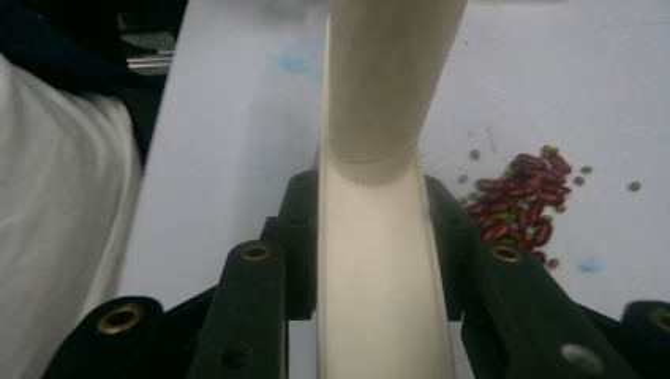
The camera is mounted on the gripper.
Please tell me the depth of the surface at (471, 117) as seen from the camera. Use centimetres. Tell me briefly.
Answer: Roughly 22.1 centimeters.
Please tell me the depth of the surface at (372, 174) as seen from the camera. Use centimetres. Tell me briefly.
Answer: Roughly 9.2 centimeters.
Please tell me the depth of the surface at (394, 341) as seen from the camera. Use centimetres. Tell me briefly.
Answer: Roughly 6.8 centimeters.
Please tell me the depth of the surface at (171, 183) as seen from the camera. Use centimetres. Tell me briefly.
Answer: Roughly 19.1 centimeters.
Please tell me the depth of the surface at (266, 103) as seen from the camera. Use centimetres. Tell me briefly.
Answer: Roughly 22.5 centimeters.
